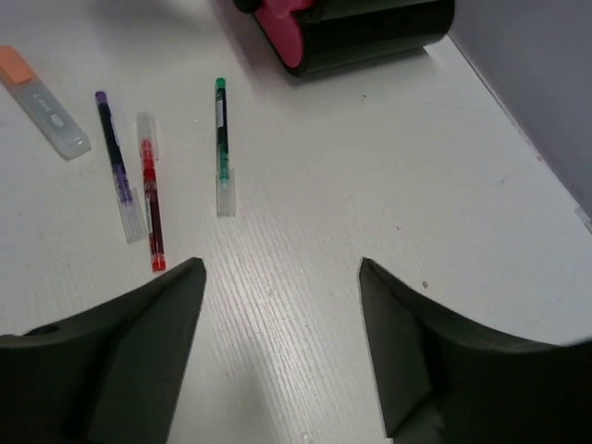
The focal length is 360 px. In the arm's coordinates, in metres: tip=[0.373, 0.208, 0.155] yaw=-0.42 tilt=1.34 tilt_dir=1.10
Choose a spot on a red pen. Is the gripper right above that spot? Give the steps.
Red pen: at (146, 122)
Where the gripper would land: (248, 326)
Gap right in the image ≈ -0.100 m
Gap up in the image ≈ 0.168 m
Image right, in the arm's axes = (cos(yaw), sin(yaw)) = (cos(-0.42), sin(-0.42)) = (0.913, -0.408)
Image up, in the arm's axes = (-sin(yaw), cos(yaw)) = (0.408, 0.913)
Move = gap right * image right + gap up * image up = -0.100 * (0.913, -0.408) + 0.168 * (0.408, 0.913) = (-0.023, 0.194) m
Goal = tip + move = (0.373, 0.208) + (-0.023, 0.194) = (0.350, 0.402) m
Distance to move = sqrt((-0.023)^2 + 0.194^2) = 0.195 m
Lined up (within 0.02 m)? 0.195 >= 0.02, so no
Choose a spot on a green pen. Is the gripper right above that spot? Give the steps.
Green pen: at (225, 175)
Where the gripper would land: (248, 326)
Gap right in the image ≈ -0.028 m
Gap up in the image ≈ 0.122 m
Image right, in the arm's axes = (cos(yaw), sin(yaw)) = (cos(-0.42), sin(-0.42)) = (0.913, -0.408)
Image up, in the arm's axes = (-sin(yaw), cos(yaw)) = (0.408, 0.913)
Move = gap right * image right + gap up * image up = -0.028 * (0.913, -0.408) + 0.122 * (0.408, 0.913) = (0.024, 0.123) m
Goal = tip + move = (0.373, 0.208) + (0.024, 0.123) = (0.397, 0.331) m
Distance to move = sqrt(0.024^2 + 0.123^2) = 0.125 m
Lined up (within 0.02 m)? 0.125 >= 0.02, so no
